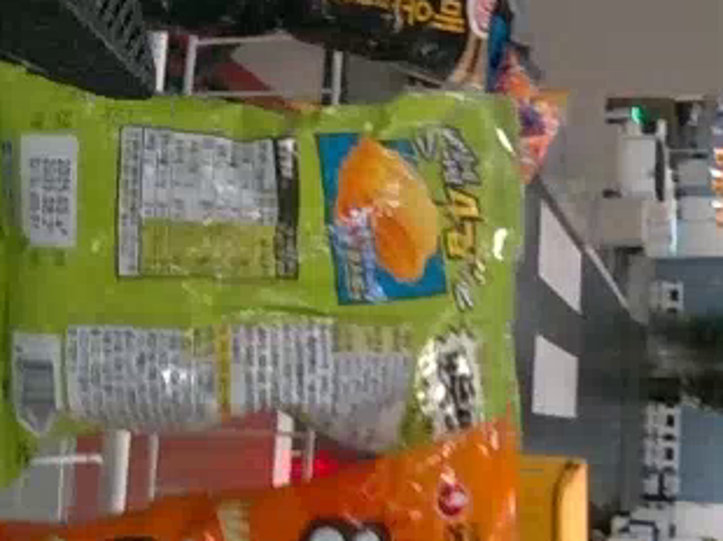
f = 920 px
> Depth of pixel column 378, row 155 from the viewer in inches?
14.8 inches
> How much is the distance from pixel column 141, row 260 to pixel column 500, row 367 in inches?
6.0 inches
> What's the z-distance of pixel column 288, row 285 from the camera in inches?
14.2 inches
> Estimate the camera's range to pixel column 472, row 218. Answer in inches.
15.5 inches
